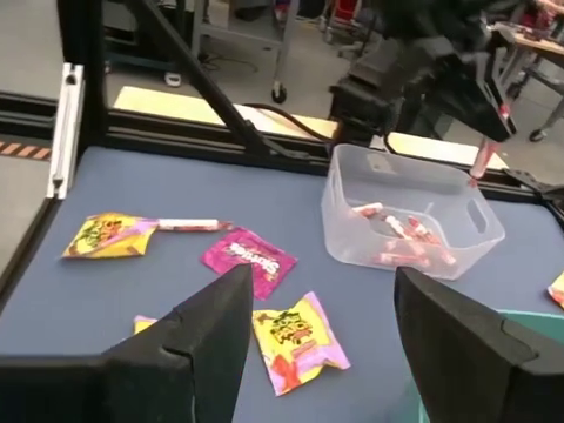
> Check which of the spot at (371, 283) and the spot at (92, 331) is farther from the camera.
The spot at (371, 283)
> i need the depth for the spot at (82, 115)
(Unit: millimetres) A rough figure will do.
462 mm
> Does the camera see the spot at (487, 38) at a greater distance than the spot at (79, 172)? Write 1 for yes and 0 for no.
0
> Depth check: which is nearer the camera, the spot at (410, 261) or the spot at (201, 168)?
The spot at (410, 261)
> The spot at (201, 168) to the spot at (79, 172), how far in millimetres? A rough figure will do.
145 mm
